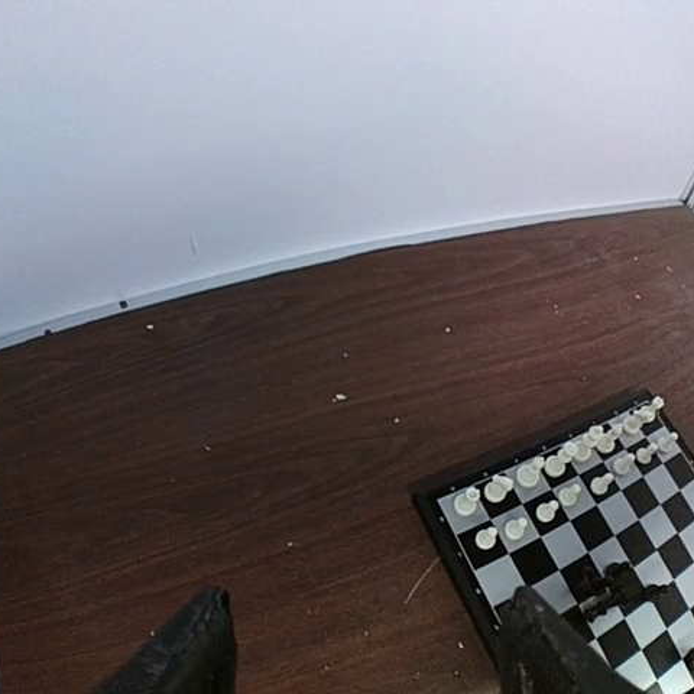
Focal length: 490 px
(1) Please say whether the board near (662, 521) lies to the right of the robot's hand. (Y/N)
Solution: Y.
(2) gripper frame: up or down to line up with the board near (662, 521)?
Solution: down
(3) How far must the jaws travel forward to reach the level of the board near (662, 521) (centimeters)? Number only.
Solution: 21.3
